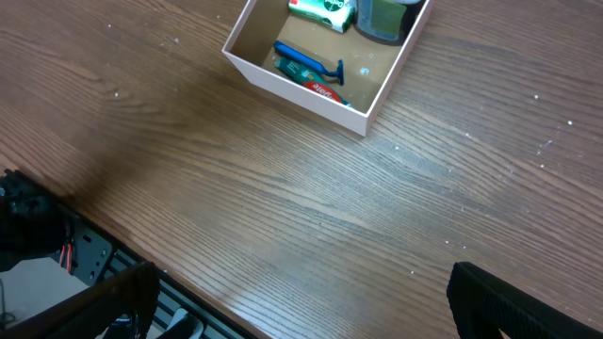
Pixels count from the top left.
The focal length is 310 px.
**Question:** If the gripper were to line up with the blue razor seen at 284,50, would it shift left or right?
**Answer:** Left.

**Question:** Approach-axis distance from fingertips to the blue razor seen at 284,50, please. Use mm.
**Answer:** Roughly 383 millimeters.

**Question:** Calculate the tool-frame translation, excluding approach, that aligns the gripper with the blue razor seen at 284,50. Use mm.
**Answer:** Left 23 millimeters, then up 44 millimeters.

